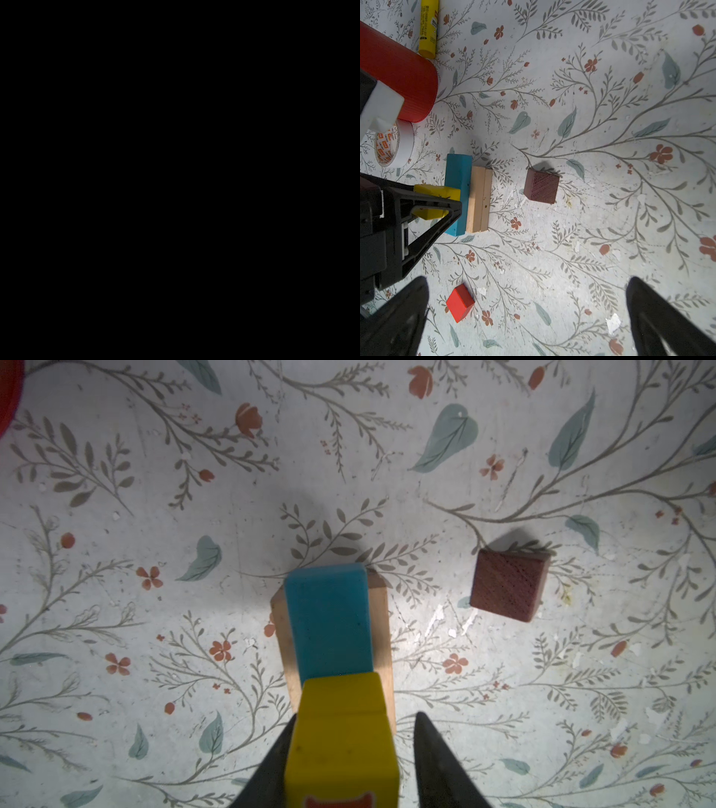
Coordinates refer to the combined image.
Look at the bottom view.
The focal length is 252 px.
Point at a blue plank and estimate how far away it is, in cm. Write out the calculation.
Position in the image: (329, 616)
Edges: (291, 629), (370, 617)
Span in the image = √((370 - 291)² + (629 - 617)²) = 80 px
Actual span ≈ 2.9 cm
Depth = focal length × actual span / span in the image = 252 × 2.9 / 80 = 9.1 cm
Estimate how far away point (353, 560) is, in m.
0.131
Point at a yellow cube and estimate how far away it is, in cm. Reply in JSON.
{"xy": [340, 748], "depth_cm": 6.8}
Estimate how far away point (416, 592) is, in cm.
13.8
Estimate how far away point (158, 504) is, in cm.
11.9
